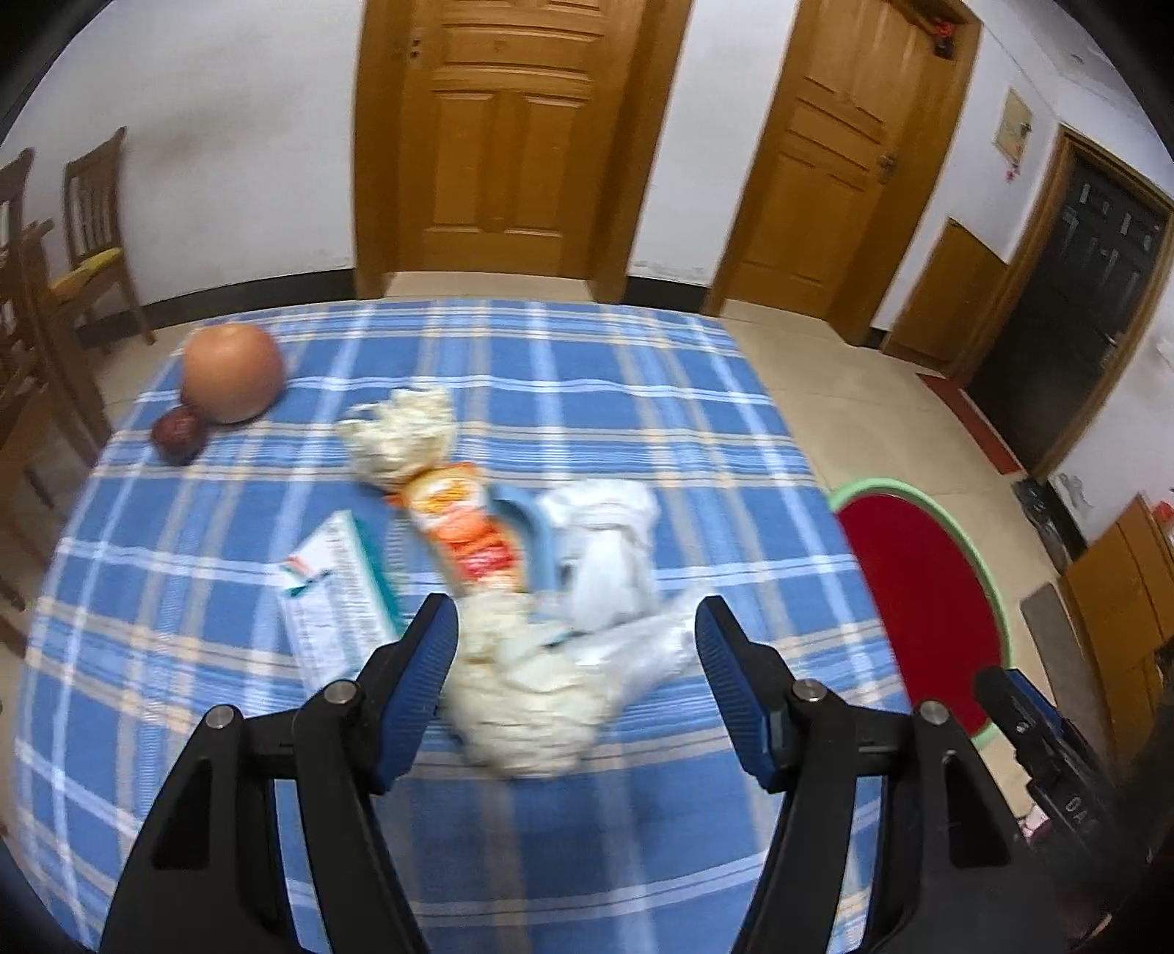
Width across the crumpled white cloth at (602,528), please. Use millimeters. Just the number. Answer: 42
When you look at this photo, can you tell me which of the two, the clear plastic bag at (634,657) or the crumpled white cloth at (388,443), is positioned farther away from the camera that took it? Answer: crumpled white cloth
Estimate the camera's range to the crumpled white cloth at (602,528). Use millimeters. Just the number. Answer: 191
